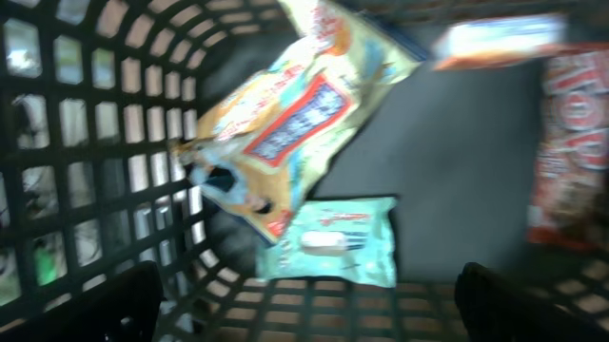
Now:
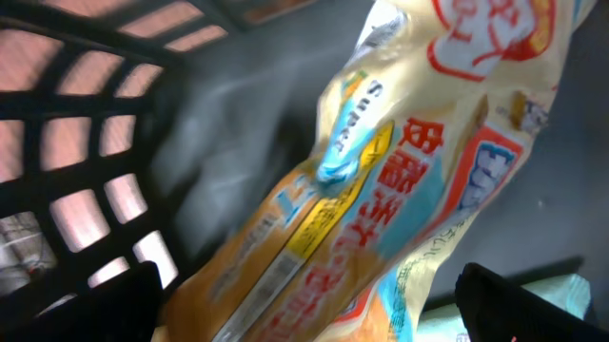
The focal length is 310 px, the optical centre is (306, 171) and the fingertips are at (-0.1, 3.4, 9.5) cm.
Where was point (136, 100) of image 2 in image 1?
[210, 46]
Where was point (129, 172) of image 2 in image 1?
[195, 77]
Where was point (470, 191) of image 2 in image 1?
[320, 101]
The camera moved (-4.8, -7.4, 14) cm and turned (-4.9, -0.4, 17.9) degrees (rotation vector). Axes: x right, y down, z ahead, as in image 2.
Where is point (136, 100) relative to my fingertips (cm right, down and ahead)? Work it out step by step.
Same point in image 1: (210, 46)
Lens distortion: small
Without the rotation = (210, 46) rotated by (4.9, 0.4, -17.9) degrees = (170, 52)
Parallax in y = 52 - 100 = -48 px
Pixels from centre = 52 - 171 = -119 px
Depth = (focal length * move down - pixels from centre * move ahead) / parallax = (310 * (-7.4) - (-119) * 14) / (-48) = (-2294 - (-1666)) / (-48) = -628 / (-48) = 13.1 cm
Right of the camera = (x - centre x) * depth / focal length = (136 - 306) * 13.1 / 310 = -7.2 cm
Down from the camera = (y - centre y) * depth / focal length = (100 - 171) * 13.1 / 310 = -3.0 cm
From the fingertips = (right, down, depth) - fingertips = (-7.2, -3.0, 13.1) - (-0.1, 3.4, 9.5) = (-7.1, -6.4, 3.6) cm
If I closed now, would that point be between the fingertips? no
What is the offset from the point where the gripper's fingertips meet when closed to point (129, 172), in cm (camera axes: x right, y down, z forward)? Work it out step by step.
Same point in image 1: (195, 77)
Lens distortion: small
Without the rotation = (195, 77) rotated by (4.9, 0.4, -17.9) degrees = (166, 88)
Parallax in y = 88 - 172 = -84 px
Pixels from centre = 88 - 171 = -83 px
Depth = (focal length * move down - pixels from centre * move ahead) / parallax = (310 * (-7.4) - (-83) * 14) / (-84) = (-2294 - (-1162)) / (-84) = -1132 / (-84) = 13.5 cm
Right of the camera = (x - centre x) * depth / focal length = (129 - 306) * 13.5 / 310 = -7.7 cm
Down from the camera = (y - centre y) * depth / focal length = (172 - 171) * 13.5 / 310 = 0.0 cm
From the fingertips = (right, down, depth) - fingertips = (-7.7, 0.0, 13.5) - (-0.1, 3.4, 9.5) = (-7.6, -3.4, 4.0) cm
If I closed now, would that point be between the fingertips? no
